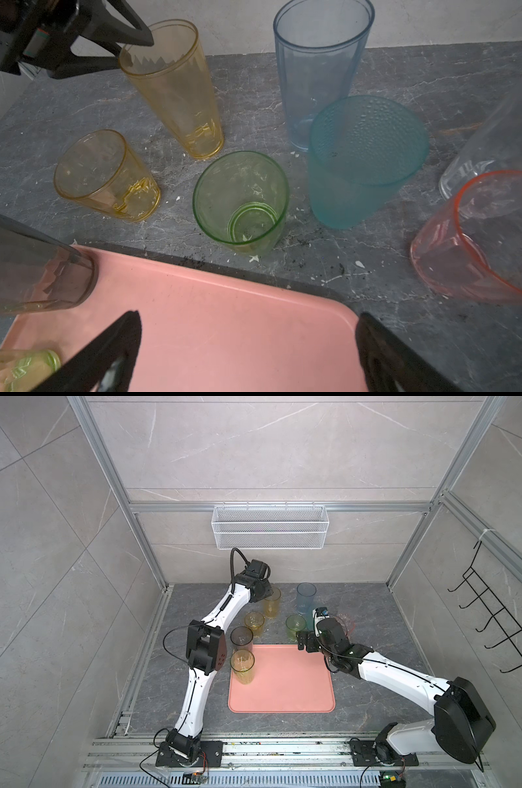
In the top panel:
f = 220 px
When you look at this photo, can you tell me which of the two, point (x=380, y=114) or the pink tray seen at (x=219, y=332), is positioned farther away from the camera that took it?

the pink tray seen at (x=219, y=332)

Next: point (x=397, y=350) or point (x=424, y=93), which is closer to the camera?

point (x=397, y=350)

What is the Euclidean distance between the pink tray seen at (x=219, y=332) and point (x=165, y=368)?

2.4 inches

Which of point (x=100, y=150) and point (x=326, y=127) is at the greater distance from the camera?

point (x=100, y=150)

What's the distance to point (x=92, y=215) from the camera position?

11.9 inches

Find the depth of point (x=165, y=368).

8.3 inches

